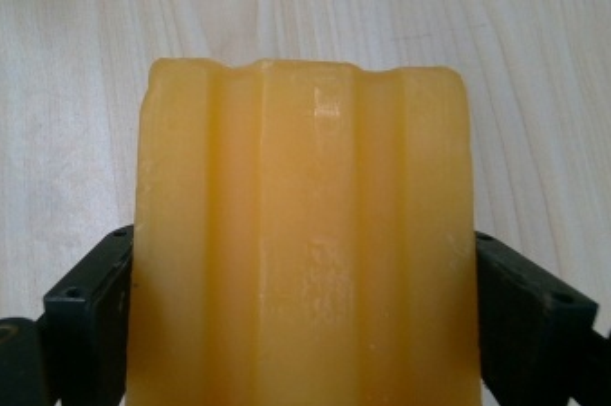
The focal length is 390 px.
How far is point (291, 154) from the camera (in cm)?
7.5
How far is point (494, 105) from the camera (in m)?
0.176
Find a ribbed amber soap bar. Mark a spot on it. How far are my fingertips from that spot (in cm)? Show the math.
Where the fingertips would meet: at (287, 239), depth ≈ 11.2 cm
Ribbed amber soap bar: at (302, 332), depth ≈ 7.1 cm
Ahead = object depth − fingertip depth = 7.1 − 11.2 = -4.1 cm
Right of the fingertips ≈ 0.0 cm
Down from the fingertips ≈ 1.5 cm
Straight-line distance = √(ahead² + right² + down²) = √((-4.1)² + 0.0² + 1.5²) = 4.4 cm
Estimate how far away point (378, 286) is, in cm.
7.4
